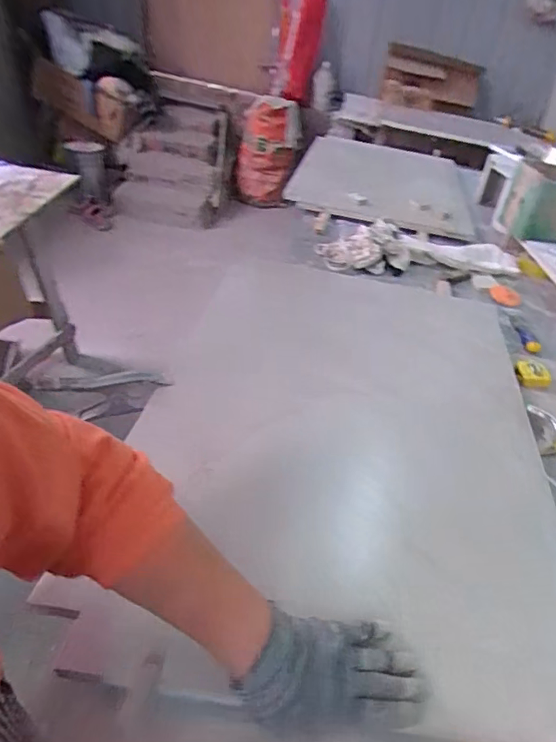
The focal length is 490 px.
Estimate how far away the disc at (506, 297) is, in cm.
120.3
